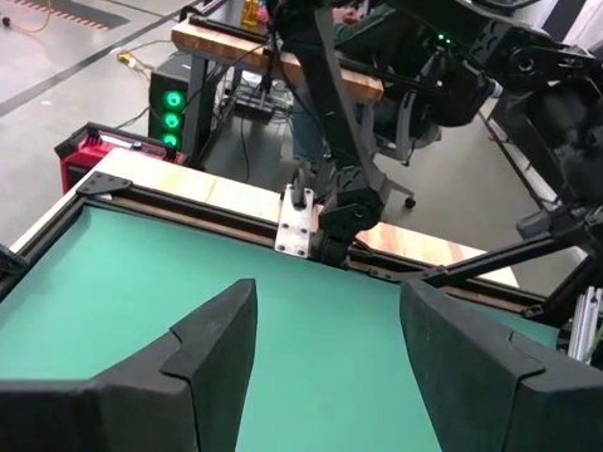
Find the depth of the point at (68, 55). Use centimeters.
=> It's about 302.2 cm away.
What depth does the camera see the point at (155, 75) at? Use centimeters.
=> Maybe 198.7 cm.
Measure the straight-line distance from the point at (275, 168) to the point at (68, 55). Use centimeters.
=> That's roughly 209.7 cm.
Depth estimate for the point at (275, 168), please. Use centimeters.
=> Close to 212.1 cm.
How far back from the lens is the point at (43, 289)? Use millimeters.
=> I'd estimate 463 mm.
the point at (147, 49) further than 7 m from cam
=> no
